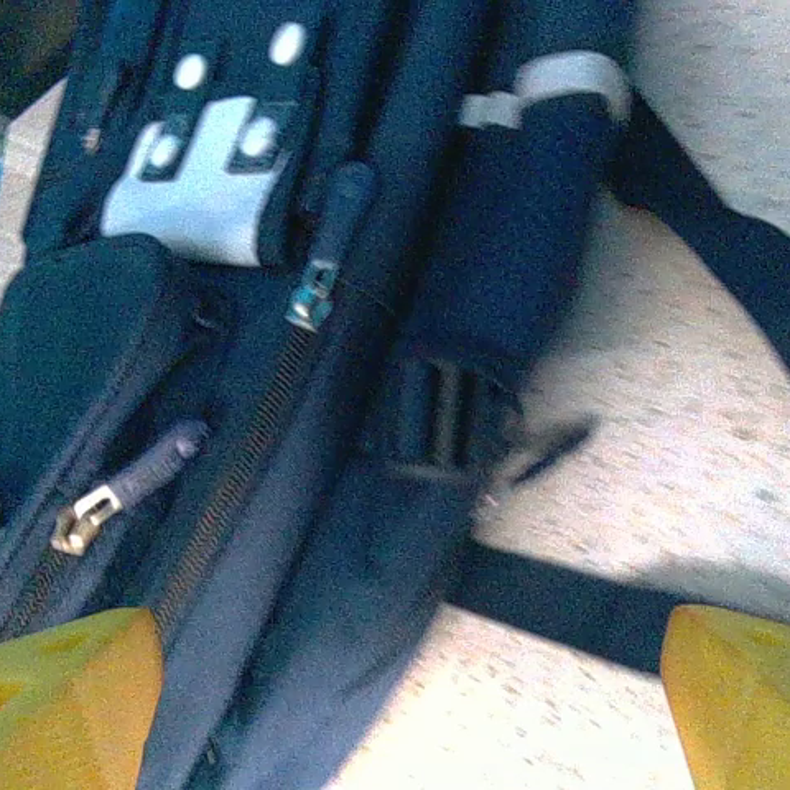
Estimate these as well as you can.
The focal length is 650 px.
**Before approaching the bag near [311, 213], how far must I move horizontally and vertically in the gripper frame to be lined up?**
Left 27 mm, then up 39 mm

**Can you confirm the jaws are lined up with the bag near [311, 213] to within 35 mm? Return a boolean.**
False

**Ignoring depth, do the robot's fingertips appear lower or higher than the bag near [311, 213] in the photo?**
Lower

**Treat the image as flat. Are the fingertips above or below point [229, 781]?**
Above

